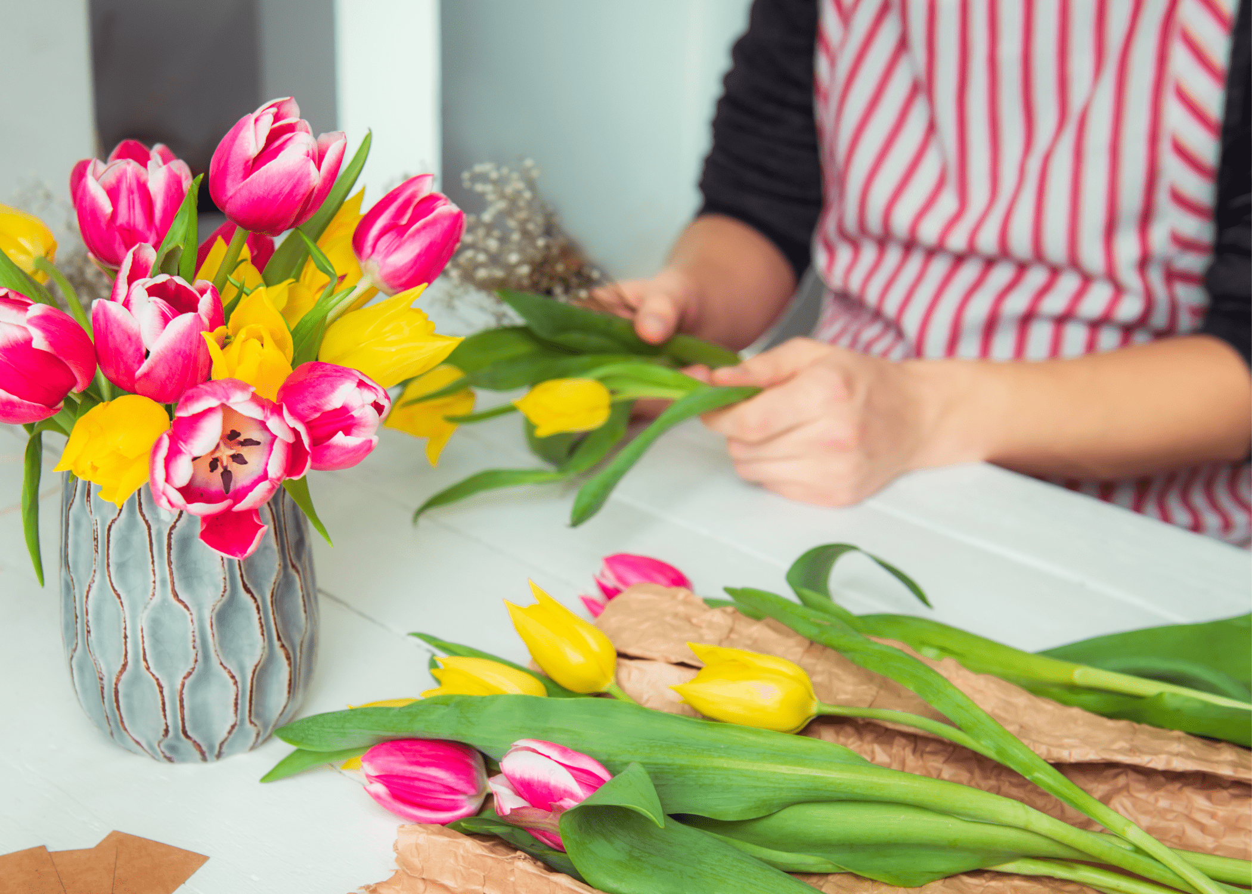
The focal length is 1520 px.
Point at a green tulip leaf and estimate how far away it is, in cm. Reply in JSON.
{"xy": [645, 441], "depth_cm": 84.1}
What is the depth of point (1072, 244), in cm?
110.2
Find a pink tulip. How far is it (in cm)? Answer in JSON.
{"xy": [227, 462], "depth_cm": 55.6}
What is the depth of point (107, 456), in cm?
55.0
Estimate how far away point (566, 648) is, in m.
0.65
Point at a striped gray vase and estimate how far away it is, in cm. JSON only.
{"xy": [184, 624], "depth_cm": 61.4}
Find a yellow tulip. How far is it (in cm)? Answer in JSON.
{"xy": [750, 689], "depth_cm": 62.0}
